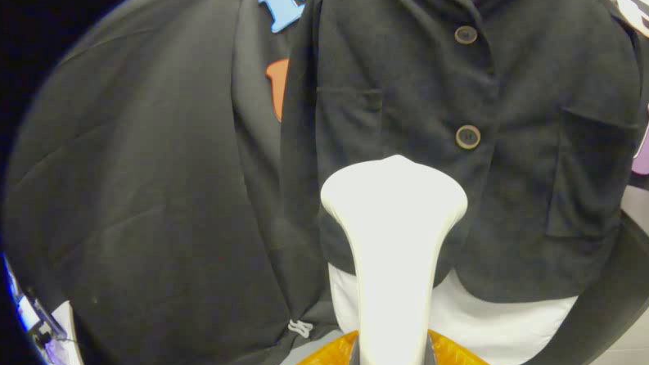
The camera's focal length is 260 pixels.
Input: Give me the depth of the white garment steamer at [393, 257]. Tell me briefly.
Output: It's 4.7 in away.
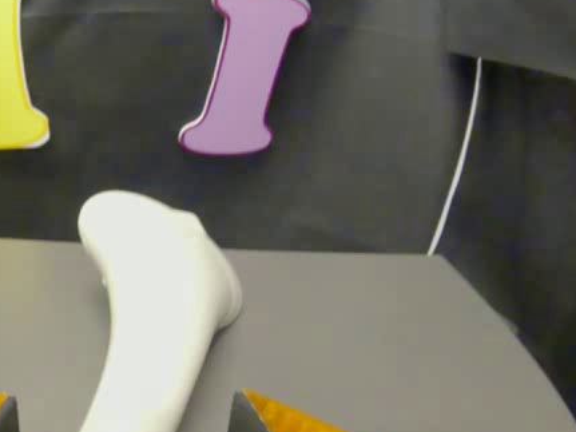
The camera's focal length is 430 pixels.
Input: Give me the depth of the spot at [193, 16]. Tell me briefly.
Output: It's 20.2 in away.
